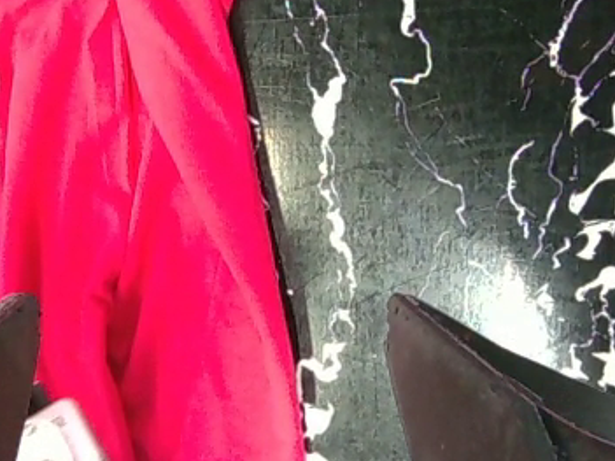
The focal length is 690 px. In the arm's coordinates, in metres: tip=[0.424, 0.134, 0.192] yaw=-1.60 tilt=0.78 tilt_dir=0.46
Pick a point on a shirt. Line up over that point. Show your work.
Shirt: at (121, 142)
Going straight down, the gripper lands at: (382, 190)
Gap right in the image: about -0.131 m
Gap up in the image: about 0.018 m
Image right, in the arm's axes = (cos(yaw), sin(yaw)) = (cos(-1.60), sin(-1.60)) = (-0.029, -1.000)
Image up, in the arm's axes = (-sin(yaw), cos(yaw)) = (1.000, -0.029)
Move = gap right * image right + gap up * image up = -0.131 * (-0.029, -1.000) + 0.018 * (1.000, -0.029) = (0.022, 0.130) m
New position = tip + move = (0.424, 0.134) + (0.022, 0.130) = (0.446, 0.264) m
Length of the move = sqrt(0.022^2 + 0.130^2) = 0.132 m
Lined up before the move (within 0.02 m)? 0.132 >= 0.02, so no
